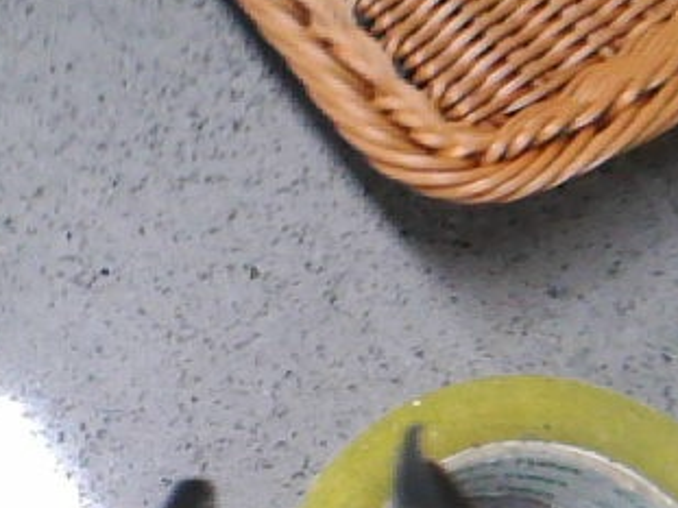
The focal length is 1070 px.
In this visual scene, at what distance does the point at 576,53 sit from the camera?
1.011ft

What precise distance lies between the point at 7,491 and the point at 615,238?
17.4 cm

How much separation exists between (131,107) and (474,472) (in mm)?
147

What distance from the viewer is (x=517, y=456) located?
22.9cm

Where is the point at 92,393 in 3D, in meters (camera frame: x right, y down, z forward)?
(-0.064, 0.036, 0.278)

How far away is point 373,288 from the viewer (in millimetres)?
291

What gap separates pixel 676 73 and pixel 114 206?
0.495ft

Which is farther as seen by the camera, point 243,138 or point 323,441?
point 243,138

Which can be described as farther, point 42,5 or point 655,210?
point 42,5

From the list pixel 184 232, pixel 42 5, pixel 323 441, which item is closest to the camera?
pixel 323 441

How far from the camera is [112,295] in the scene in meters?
0.29

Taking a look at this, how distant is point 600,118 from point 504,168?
0.03 metres

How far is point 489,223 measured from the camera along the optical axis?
0.978ft

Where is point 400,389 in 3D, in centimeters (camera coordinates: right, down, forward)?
(1.6, 3.5, 28.1)

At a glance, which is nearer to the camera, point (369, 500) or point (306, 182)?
point (369, 500)

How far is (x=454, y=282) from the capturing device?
29.2 cm

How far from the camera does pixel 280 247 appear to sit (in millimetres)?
295

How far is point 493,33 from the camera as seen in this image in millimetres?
308

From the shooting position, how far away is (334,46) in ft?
0.80

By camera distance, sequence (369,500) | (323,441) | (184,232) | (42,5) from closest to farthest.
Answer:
(369,500) → (323,441) → (184,232) → (42,5)

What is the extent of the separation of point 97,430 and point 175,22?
12.5 cm

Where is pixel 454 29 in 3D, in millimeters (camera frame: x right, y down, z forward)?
(33, -64, 309)

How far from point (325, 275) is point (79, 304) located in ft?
0.22
